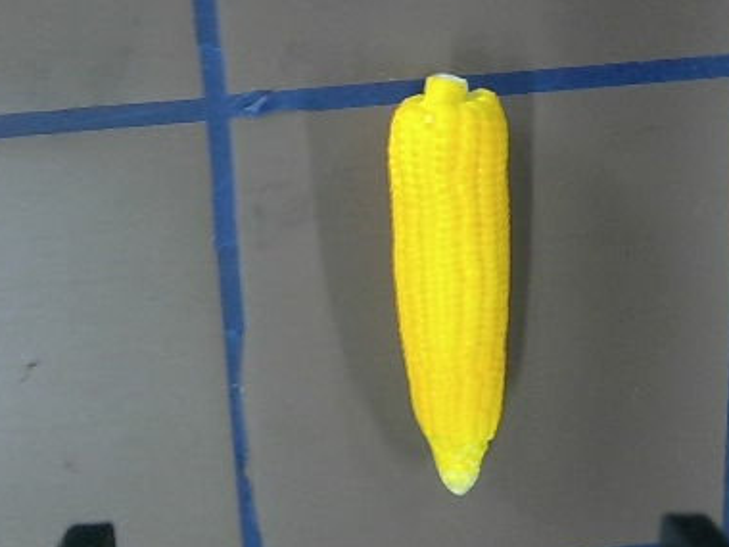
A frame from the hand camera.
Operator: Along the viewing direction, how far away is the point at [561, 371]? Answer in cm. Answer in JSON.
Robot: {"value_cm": 42.9}
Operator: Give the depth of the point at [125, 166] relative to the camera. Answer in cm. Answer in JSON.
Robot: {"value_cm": 37.9}
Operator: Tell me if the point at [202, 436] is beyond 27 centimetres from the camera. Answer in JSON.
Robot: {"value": true}
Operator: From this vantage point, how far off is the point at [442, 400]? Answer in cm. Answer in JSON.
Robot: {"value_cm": 38.2}
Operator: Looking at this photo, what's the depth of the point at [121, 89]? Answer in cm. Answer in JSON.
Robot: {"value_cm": 37.0}
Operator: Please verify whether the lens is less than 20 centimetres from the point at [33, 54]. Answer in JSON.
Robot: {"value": false}
